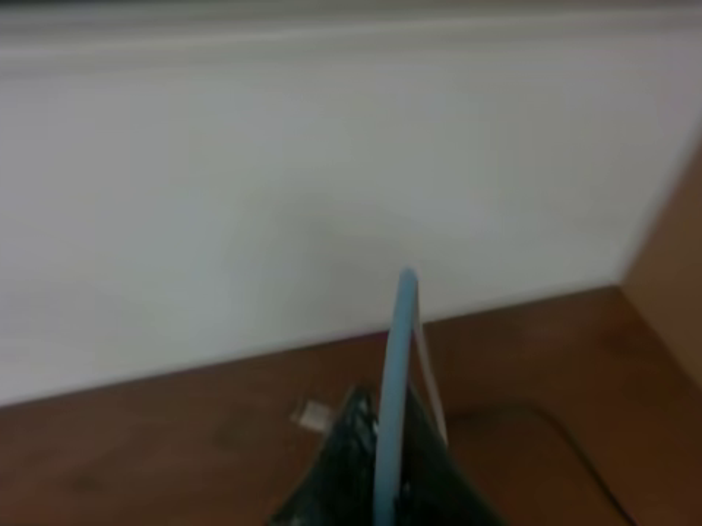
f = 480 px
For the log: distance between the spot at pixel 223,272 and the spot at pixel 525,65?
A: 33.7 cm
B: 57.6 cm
A
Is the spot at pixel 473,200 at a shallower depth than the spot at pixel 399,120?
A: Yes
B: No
B
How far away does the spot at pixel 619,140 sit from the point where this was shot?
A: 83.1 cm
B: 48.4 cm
B
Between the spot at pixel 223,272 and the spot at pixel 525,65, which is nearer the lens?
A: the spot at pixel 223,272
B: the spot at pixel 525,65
B
